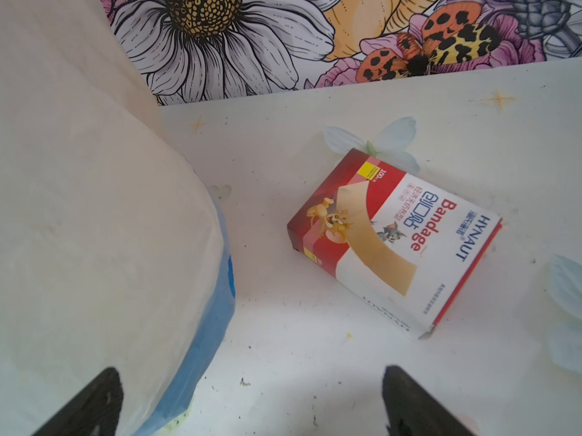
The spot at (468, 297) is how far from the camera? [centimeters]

From the viewpoint of this photo, the spot at (468, 297) is 25.5 cm away.

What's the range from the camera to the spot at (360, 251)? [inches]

The estimated depth of the spot at (360, 251) from the camera is 9.5 in.

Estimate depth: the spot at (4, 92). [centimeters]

From the viewpoint of this photo, the spot at (4, 92) is 6.3 cm away.

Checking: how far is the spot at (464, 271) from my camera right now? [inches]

The camera sees the spot at (464, 271) at a depth of 8.7 in.

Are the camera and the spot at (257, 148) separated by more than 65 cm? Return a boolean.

False

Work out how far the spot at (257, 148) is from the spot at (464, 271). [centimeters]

As the crow flies, the spot at (257, 148) to the spot at (464, 271) is 25.3 cm.

